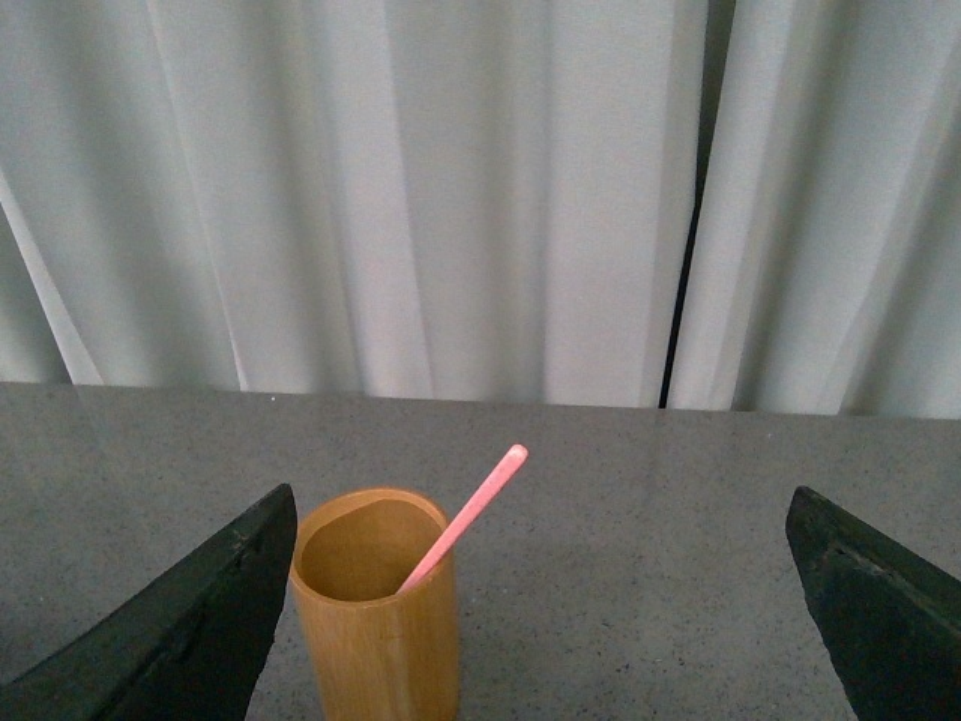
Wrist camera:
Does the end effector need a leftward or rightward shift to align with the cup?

left

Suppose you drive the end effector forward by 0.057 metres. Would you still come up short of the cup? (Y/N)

Y

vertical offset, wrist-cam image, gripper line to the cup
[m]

0.18 down

